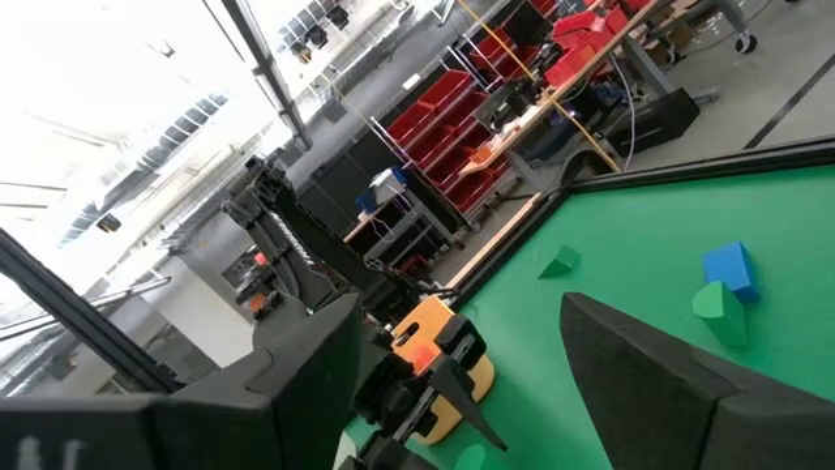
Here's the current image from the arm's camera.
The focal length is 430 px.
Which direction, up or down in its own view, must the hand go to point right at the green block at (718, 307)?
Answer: down
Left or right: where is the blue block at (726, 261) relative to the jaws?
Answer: right
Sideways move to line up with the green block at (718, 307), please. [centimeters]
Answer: 19.3 to the right
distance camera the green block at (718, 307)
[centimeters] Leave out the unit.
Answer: 28.5
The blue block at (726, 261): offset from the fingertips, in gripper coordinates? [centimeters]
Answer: 23.4 to the right, 8.1 down and 21.1 forward
